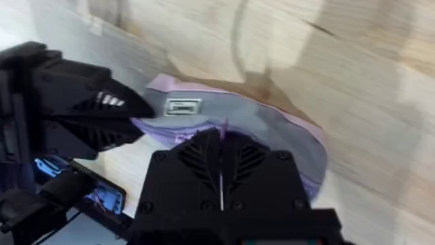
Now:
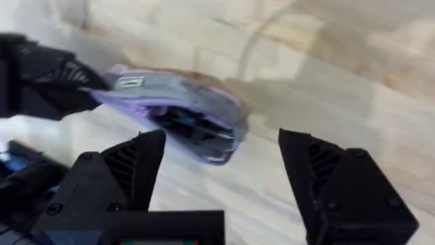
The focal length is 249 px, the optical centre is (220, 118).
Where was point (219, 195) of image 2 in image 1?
hidden
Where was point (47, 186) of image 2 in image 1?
[81, 197]
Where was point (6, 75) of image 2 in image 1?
[26, 111]
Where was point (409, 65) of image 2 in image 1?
out of view
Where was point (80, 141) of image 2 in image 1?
[115, 153]
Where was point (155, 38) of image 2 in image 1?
[214, 44]
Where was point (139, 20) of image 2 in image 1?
[194, 18]
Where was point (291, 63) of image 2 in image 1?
[415, 94]
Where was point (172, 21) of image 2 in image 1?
[241, 23]
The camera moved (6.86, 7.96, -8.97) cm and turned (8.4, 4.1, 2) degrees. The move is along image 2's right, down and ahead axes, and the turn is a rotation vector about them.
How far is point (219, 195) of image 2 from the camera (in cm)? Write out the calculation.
Match in image 1: hidden, so can't triangulate
Depth by eye ≈ 43.5 cm
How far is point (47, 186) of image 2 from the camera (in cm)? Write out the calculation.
Match in image 1: (81, 197)
Lens distortion: small
Corrected for the turn = (81, 197) rotated by (-8.4, -4.1, -2) degrees = (50, 250)
Disparity in y = 250 - 186 = 64 px
Pixels from centre = 250 - 118 = 132 px
Depth = (focal length × move down - pixels from centre × move ahead) / disparity = (249 × 7.96 - 132 × (-8.97)) / 64 = (1982.04 - (-1184.04)) / 64 = 3166.08 / 64 = 49.5 cm
